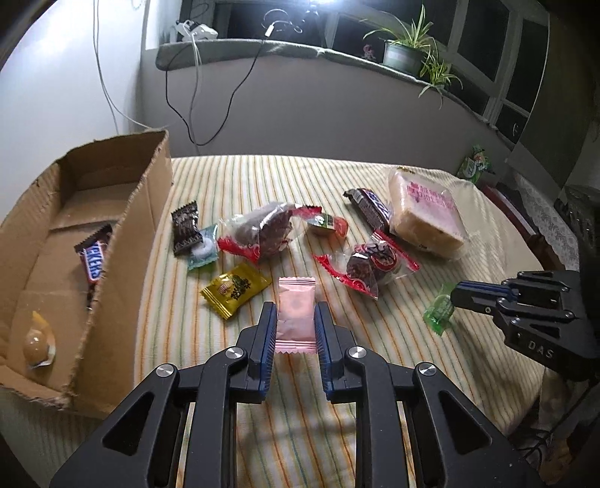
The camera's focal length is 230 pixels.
Q: Tell me the distance from the viewpoint to point [168, 188].
1) 0.221 m
2) 0.319 m
A: 1) 0.221 m
Q: Which object, point [195, 79] or the pink candy packet at [296, 314], has more distance to the camera?
1) the pink candy packet at [296, 314]
2) point [195, 79]
A: 2) point [195, 79]
Q: I'm trying to tell which is farther from the camera, the cardboard box at [124, 240] or point [242, 290].
1) point [242, 290]
2) the cardboard box at [124, 240]
A: 1) point [242, 290]
Q: Which one is closer up, point [468, 365] or point [206, 70]?
1) point [206, 70]
2) point [468, 365]
A: 2) point [468, 365]
